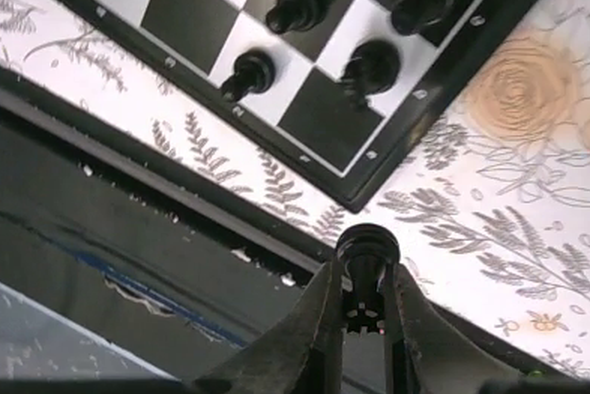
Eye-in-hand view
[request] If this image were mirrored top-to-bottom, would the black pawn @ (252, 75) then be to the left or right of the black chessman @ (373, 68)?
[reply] Left.
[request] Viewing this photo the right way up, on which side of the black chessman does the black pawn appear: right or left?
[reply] Left.
